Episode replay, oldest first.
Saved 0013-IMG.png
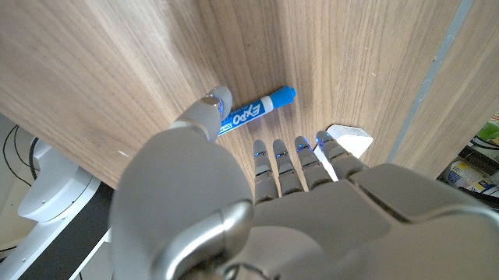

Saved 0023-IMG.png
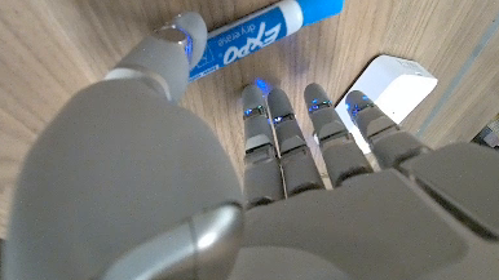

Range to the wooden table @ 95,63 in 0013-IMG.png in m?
0.136 m

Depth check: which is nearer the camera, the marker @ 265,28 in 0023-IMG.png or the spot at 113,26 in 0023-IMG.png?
the spot at 113,26 in 0023-IMG.png

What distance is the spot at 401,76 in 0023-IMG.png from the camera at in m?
0.219 m

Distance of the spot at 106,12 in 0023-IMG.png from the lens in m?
0.107 m

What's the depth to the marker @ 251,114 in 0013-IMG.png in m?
0.190 m

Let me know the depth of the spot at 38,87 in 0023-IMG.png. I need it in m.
0.117 m

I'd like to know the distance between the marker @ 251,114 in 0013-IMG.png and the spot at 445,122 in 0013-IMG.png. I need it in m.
0.410 m

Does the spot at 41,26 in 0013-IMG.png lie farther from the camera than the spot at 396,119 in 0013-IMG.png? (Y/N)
N

